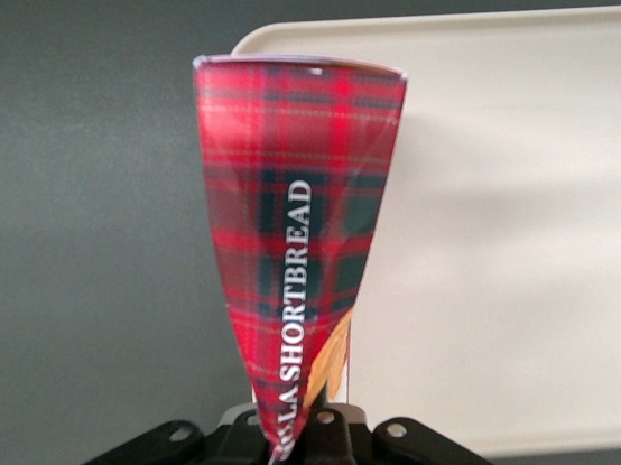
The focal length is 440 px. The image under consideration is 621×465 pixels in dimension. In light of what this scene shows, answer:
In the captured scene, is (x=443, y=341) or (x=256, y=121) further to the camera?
(x=443, y=341)

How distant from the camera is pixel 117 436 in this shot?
28.6 cm

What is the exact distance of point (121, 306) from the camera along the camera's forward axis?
27.1cm

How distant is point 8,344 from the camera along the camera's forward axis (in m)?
0.277

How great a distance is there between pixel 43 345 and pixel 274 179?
26.5cm

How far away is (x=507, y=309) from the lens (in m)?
0.264

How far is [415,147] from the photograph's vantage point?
251 millimetres

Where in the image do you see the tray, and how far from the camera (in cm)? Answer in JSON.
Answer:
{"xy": [527, 249], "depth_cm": 25.9}

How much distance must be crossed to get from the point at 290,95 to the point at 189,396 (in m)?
0.252

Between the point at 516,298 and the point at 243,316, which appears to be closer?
the point at 243,316

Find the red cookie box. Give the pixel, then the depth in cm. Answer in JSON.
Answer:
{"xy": [299, 225], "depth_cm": 8.3}

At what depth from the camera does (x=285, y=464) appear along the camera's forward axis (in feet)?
0.340

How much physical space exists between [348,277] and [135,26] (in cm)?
22.3

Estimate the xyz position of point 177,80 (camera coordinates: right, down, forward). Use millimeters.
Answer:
(-74, -86, 249)

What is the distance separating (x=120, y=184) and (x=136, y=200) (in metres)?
0.012

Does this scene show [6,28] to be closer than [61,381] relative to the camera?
Yes

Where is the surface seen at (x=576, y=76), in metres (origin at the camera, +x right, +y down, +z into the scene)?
(0.153, -0.089, 0.243)

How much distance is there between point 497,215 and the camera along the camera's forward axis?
25.6cm

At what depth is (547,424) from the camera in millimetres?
276
